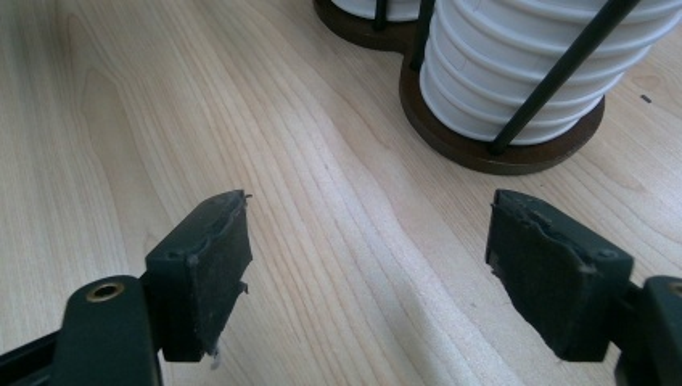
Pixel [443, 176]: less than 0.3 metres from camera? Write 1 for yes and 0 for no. 1
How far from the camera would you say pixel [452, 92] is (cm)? Around 16.1 centimetres.
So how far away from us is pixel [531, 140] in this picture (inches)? Around 6.6 inches.
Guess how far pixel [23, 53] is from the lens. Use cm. Around 22.9 centimetres.
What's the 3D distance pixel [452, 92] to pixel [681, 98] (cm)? Around 14.4 centimetres.
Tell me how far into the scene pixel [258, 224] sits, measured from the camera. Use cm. Around 17.3 centimetres.
